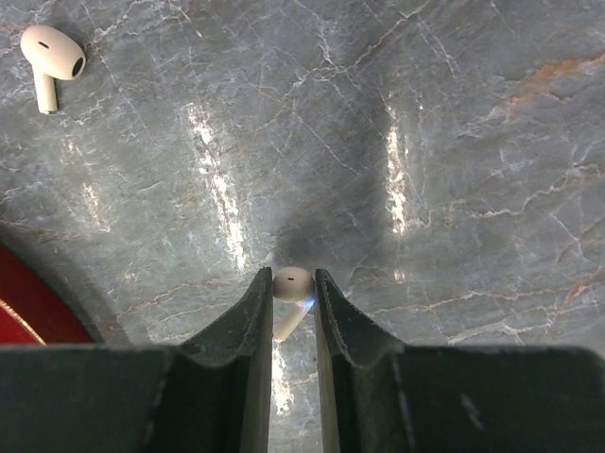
### Say the depth of the point at x=480, y=141. I need it in mm. Just the number.
131

### distance camera the pinched earbud @ x=289, y=279
I need it in mm. Just the number.
148

### In this image, is the point at x=231, y=54 over 300 mm away from the camera?
no

### Measure the straight-line distance from the pinched earbud @ x=289, y=279 to the point at x=22, y=207. I need it in mm. Just the number.
124

### Measure the point at x=585, y=402 to the point at x=256, y=366, straight line. I need it in mm. Just the number.
58

### Hey, which is nearer the camera, the point at x=110, y=325 or the point at x=495, y=183?
point at x=495, y=183

